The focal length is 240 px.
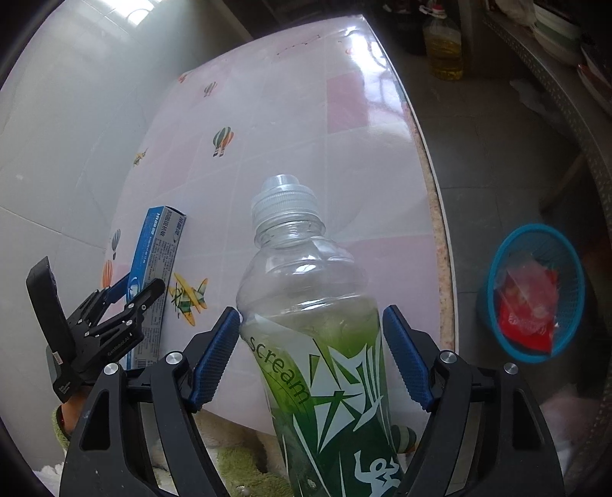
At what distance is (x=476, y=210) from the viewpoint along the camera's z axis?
608mm

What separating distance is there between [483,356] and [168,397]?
0.744 meters

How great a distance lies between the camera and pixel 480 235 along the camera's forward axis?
0.587m

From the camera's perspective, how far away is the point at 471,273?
0.577 metres

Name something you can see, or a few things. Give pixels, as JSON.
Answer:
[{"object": "blue basket", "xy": [536, 298]}, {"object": "oil jug", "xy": [444, 46]}, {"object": "green label", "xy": [314, 329]}]

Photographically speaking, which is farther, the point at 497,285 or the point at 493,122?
the point at 493,122

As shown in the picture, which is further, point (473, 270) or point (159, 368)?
point (473, 270)

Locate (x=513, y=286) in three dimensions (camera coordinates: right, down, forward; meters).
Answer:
(0.450, 0.079, 0.382)

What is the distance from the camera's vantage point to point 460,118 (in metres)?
0.688

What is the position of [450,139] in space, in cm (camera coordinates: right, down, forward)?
(50.5, -41.0, 69.0)

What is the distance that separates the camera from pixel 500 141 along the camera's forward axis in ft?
1.977

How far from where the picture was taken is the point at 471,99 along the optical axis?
26.74 inches

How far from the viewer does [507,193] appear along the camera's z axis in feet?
1.866

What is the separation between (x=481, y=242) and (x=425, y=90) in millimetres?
716

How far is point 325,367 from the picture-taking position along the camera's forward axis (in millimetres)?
82

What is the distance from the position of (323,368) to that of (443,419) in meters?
0.049

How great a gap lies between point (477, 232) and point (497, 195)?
165mm
